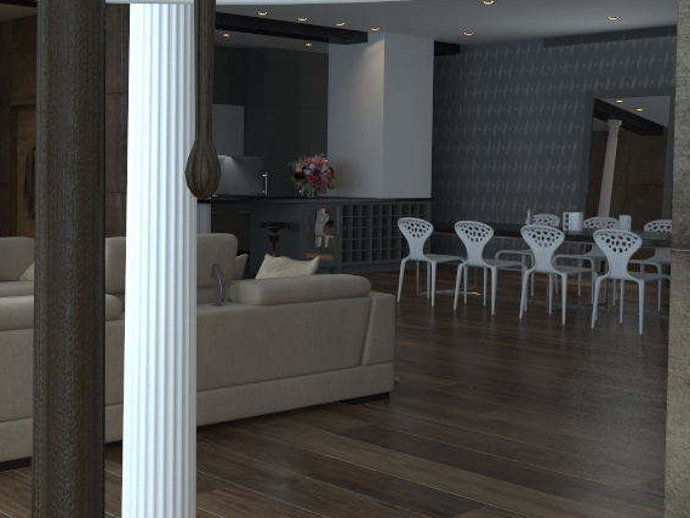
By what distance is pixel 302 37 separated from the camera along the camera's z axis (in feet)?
42.6

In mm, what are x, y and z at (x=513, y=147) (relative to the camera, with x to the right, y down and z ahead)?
(2196, -1467, 14266)

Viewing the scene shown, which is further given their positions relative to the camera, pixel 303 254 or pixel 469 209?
pixel 469 209

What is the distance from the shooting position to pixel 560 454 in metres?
5.01

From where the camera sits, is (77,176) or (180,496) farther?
(180,496)

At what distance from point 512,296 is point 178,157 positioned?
900 cm

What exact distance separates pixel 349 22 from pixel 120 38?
9.82 feet

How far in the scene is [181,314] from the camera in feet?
8.52

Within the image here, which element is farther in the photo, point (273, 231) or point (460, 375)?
point (273, 231)

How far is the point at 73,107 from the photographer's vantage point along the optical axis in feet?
0.80

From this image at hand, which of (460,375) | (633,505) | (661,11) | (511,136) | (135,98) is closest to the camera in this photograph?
(135,98)

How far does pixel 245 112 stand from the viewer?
15.2 meters

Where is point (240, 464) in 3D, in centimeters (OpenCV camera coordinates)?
(-45, 88, 466)

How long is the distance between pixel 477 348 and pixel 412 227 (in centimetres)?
270

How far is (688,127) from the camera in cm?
388

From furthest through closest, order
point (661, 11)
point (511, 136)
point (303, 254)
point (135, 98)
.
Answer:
point (511, 136), point (303, 254), point (661, 11), point (135, 98)

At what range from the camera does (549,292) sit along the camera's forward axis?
990 cm

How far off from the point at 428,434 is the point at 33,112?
832 centimetres

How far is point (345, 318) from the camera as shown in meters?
5.75

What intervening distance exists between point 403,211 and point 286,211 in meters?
1.94

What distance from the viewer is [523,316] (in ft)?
32.1

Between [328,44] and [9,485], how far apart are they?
11107 millimetres

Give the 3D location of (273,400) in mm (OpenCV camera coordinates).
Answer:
(-362, 712, 5430)
